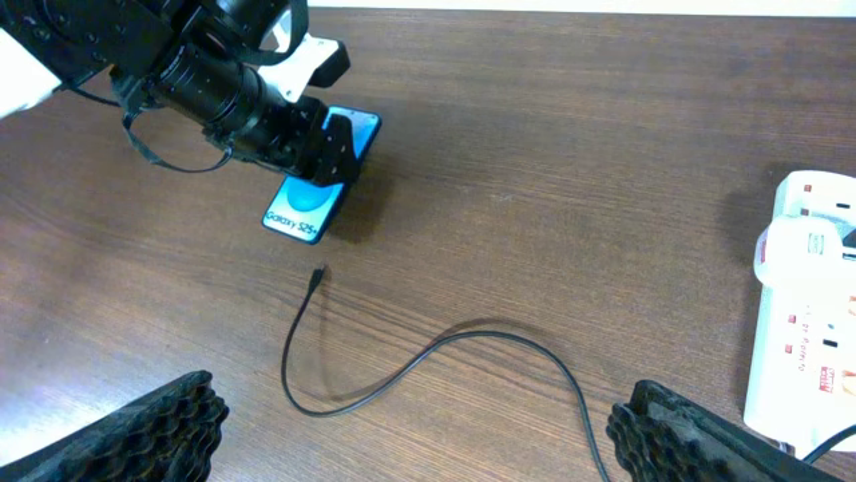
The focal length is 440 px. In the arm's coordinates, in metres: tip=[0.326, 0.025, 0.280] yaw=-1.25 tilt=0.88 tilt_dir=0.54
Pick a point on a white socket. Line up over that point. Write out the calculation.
White socket: pixel (808, 320)
Spot straight below the gripper: (513, 426)
Error right in the image ≈ 0.211 m
Error up in the image ≈ 0.069 m
Image right, in the arm's axes = (cos(yaw), sin(yaw)) = (cos(-1.25), sin(-1.25)) = (0.315, -0.949)
Image up, in the arm's axes = (-sin(yaw), cos(yaw)) = (0.949, 0.315)
Move = error right × image right + error up × image up = 0.211 × (0.315, -0.949) + 0.069 × (0.949, 0.315) = (0.132, -0.179) m
Goal = tip + move = (0.326, 0.025) + (0.132, -0.179) = (0.458, -0.154) m
Length of the move = √(0.132² + (-0.179)²) = 0.222 m
Lined up before the move (within 0.02 m)? 0.222 ≥ 0.02, so no
